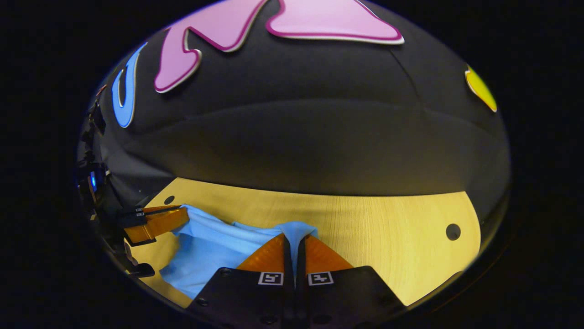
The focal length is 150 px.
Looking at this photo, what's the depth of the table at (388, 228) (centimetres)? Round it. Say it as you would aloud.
twenty-two centimetres
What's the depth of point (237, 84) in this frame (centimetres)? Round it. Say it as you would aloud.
sixteen centimetres
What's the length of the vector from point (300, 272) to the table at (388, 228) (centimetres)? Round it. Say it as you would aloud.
twenty-four centimetres
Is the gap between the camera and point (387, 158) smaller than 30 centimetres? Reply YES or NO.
YES
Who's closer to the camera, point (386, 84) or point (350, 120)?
point (386, 84)
